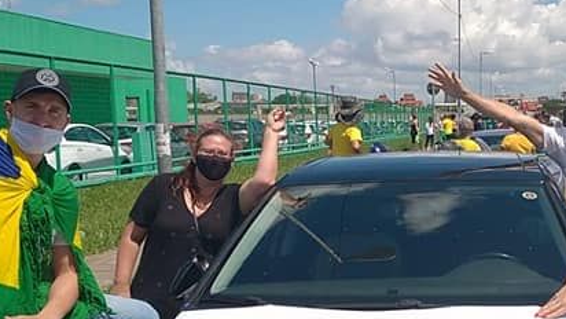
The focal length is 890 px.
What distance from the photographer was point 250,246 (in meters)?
3.70

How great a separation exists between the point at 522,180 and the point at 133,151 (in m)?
17.7

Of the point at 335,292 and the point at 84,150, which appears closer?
the point at 335,292

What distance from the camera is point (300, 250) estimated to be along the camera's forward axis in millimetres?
3623

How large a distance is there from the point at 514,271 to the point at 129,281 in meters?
2.05

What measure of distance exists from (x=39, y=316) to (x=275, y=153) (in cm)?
205

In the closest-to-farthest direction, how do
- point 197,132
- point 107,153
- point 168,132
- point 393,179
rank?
point 393,179 < point 197,132 < point 168,132 < point 107,153

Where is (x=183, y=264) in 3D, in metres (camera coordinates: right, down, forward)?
(-0.45, 0.48, 4.17)

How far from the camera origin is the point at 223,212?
441 cm

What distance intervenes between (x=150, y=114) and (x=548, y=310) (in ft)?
92.3

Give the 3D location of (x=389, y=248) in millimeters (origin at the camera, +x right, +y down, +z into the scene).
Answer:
(422, 351, 3500)

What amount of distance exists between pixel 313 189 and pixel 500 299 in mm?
1138

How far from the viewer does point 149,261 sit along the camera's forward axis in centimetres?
439

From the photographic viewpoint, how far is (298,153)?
30221mm

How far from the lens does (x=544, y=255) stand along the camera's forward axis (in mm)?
3336

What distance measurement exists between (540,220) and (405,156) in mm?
999

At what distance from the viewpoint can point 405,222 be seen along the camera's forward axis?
142 inches

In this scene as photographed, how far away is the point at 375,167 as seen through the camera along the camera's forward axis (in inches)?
163

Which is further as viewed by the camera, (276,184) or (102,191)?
(102,191)

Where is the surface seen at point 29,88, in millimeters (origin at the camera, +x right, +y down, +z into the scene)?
(-774, -215, 2930)

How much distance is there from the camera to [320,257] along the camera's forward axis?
11.7 feet

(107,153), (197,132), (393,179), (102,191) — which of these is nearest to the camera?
(393,179)

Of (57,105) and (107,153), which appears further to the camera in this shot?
(107,153)
